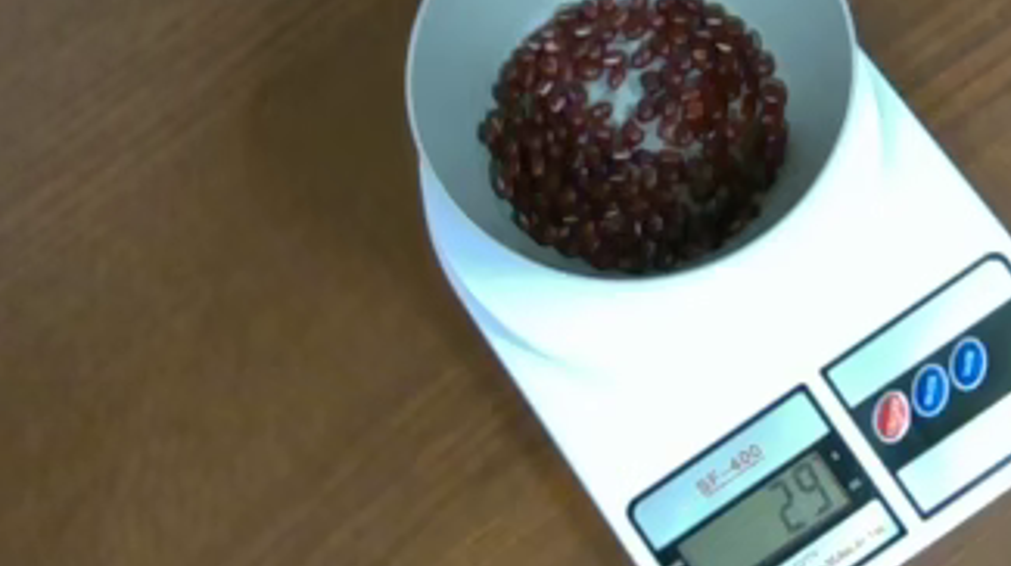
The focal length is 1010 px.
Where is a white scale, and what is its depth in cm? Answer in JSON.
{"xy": [785, 443], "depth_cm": 31.0}
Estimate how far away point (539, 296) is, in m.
0.31
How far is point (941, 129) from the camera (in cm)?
34.5
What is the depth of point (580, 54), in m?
0.31
